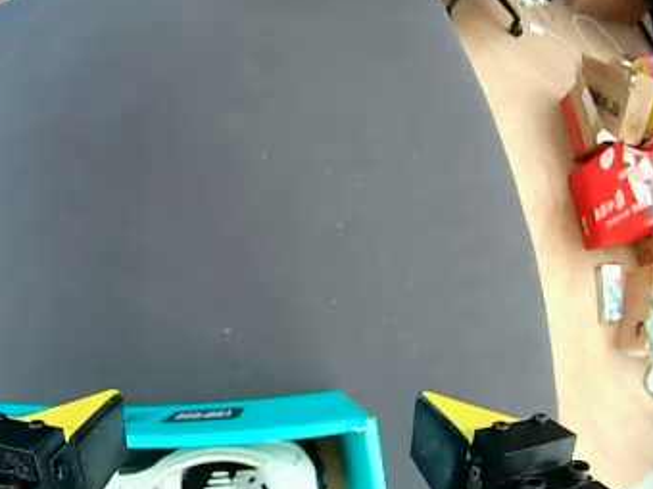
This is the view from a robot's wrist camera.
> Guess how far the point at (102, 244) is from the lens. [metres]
0.361 metres.
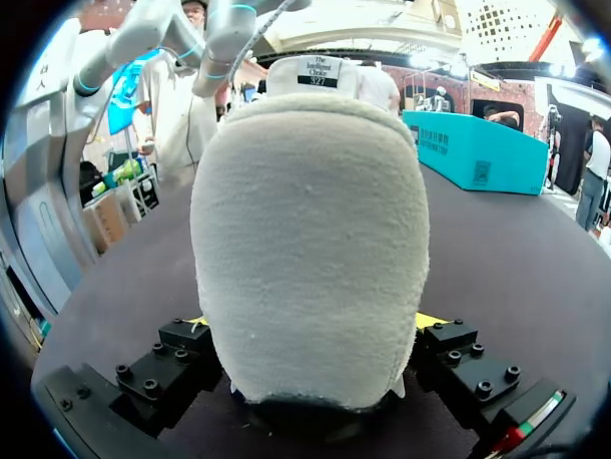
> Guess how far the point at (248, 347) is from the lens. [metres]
0.047 metres.
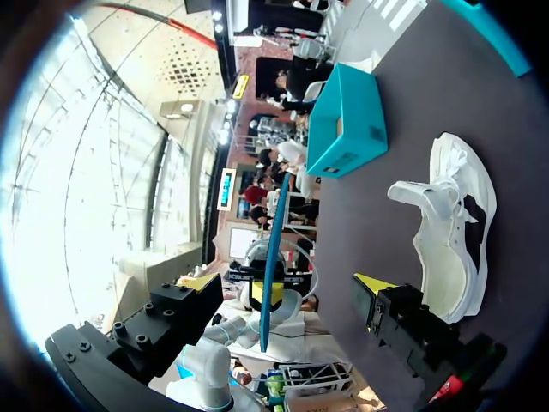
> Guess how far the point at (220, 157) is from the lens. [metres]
6.235 metres.
